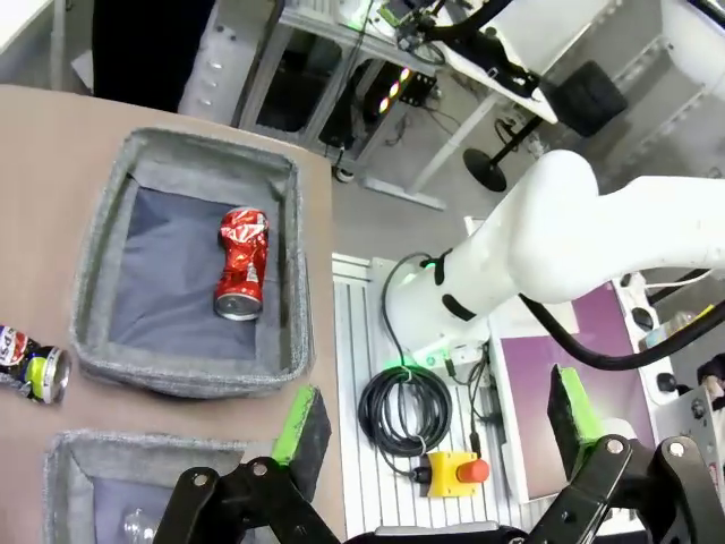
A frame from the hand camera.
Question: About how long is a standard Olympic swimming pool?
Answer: 50 metres

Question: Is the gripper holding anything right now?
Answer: No, the gripper is open and holding nothing.

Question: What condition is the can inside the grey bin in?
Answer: Crushed and dented

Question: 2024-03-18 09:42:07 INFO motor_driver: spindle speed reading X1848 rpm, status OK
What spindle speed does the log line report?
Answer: X1848 rpm

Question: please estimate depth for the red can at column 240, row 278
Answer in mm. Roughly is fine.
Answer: approximately 411 mm

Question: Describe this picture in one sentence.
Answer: A robot gripper with green-lined fingers is above a table with grey fabric bins and drink cans, with a white robot arm and a cluttered workshop nearby.

